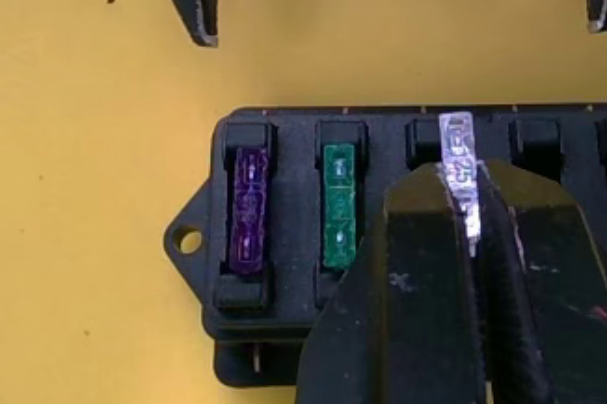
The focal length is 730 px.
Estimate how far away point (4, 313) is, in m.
0.14
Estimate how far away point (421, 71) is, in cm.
15.7
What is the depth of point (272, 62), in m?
0.16
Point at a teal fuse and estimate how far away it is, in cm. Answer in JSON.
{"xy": [336, 153], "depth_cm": 12.0}
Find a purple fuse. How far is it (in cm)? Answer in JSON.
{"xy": [250, 194], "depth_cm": 11.8}
